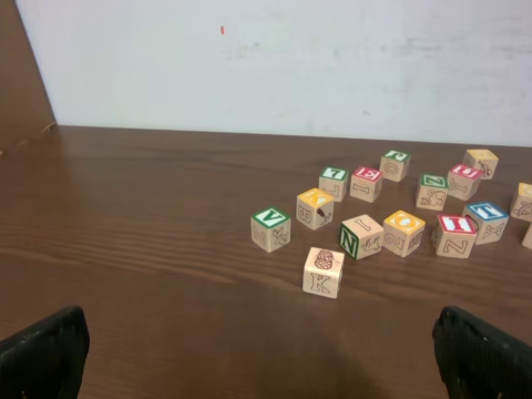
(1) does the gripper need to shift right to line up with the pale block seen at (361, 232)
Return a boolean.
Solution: true
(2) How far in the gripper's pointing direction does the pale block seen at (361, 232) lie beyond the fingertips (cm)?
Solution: Something like 22.3 cm.
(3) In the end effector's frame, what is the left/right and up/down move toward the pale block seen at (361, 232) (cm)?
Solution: Move 9.9 cm to the right and 10.6 cm down.
